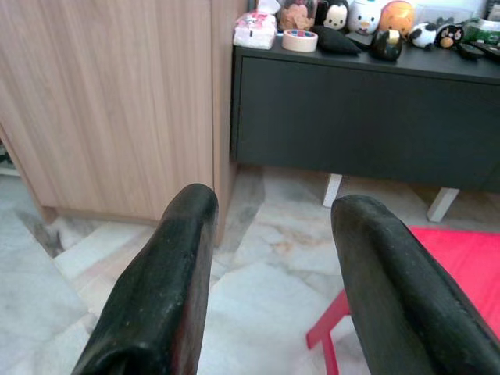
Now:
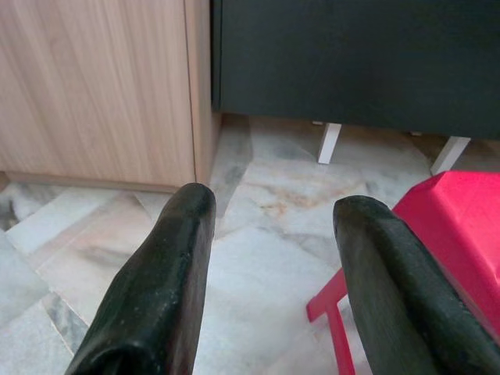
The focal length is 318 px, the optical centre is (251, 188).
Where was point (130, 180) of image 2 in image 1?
[158, 218]
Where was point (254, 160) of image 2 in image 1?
[265, 202]
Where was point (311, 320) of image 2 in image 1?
[309, 348]
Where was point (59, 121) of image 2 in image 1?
[106, 170]
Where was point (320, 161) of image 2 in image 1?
[325, 204]
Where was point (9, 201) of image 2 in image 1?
[57, 232]
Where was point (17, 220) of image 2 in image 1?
[63, 249]
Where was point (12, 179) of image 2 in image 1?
[59, 213]
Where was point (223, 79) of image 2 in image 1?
[240, 136]
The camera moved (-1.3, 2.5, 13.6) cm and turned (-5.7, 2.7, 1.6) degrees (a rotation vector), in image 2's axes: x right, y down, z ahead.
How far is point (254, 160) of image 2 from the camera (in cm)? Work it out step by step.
Same point in image 1: (265, 202)
Lens distortion: small
Corrected for the turn = (265, 202) rotated by (5.7, -2.7, -1.6) degrees = (250, 170)
Disparity in y = 170 - 160 = 10 px
Pixels from centre = 170 - 188 = -18 px
Depth = (focal length * move down - pixels from centre * move ahead) / disparity = (318 * 2.5 - (-18) * 13.6) / 10 = (795 - (-244.8)) / 10 = 1039.8 / 10 = 104.0 cm
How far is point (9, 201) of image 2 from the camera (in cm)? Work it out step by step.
Same point in image 1: (57, 232)
Lens distortion: small
Corrected for the turn = (57, 232) rotated by (5.7, -2.7, -1.6) degrees = (39, 207)
Disparity in x = 39 - 9 = 30 px
Pixels from centre = 39 - 251 = -212 px
Depth = (focal length * move right - pixels from centre * move ahead) / disparity = (318 * (-1.3) - (-212) * 13.6) / 30 = (-413.4 - (-2883.2)) / 30 = 2469.8 / 30 = 82.3 cm
